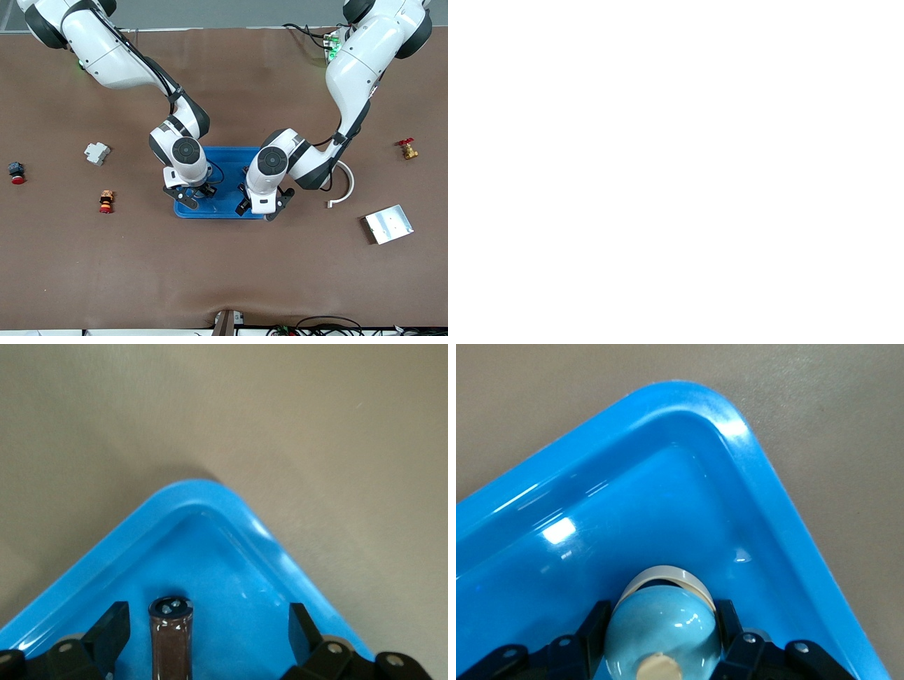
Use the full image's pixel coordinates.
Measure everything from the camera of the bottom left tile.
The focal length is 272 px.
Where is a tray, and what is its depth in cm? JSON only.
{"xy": [210, 554], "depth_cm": 18.8}
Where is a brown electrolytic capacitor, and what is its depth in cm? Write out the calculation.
Position in the image: (171, 642)
Opposite edges: (151, 638), (191, 638)
Apparent size = 191 - 151 = 40 px
Real size ≈ 2.5 cm
Depth = focal length · real size / apparent size = 272 · 2.5 / 40 = 17.0 cm
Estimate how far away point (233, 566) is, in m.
0.191
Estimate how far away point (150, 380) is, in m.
0.167
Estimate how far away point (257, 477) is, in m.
0.182
